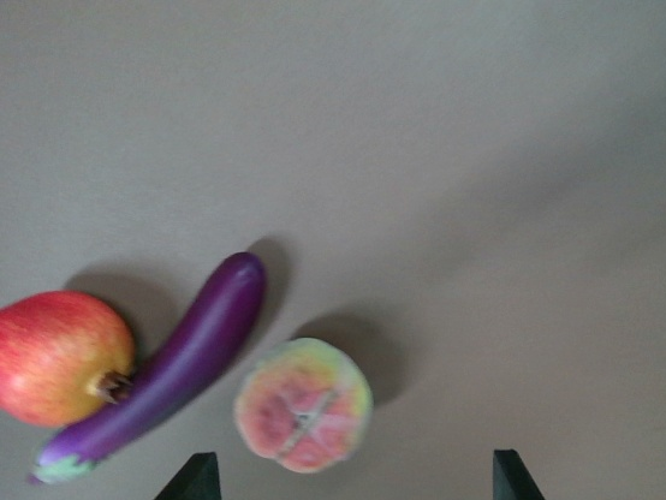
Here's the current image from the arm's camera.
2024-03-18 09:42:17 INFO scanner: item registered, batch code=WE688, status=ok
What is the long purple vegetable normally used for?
Cooking and eating
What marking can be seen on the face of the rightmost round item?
It has a pale line running diagonally across its blotchy pink face.
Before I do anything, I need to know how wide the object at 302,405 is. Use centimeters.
7.3 centimetres
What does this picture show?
A purple eggplant, a red and yellow fruit with a brown crown, and a round pink and green item lie on a plain grey surface, with two dark gripper tips at the bottom edge.
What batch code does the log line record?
The batch code recorded is WE688.
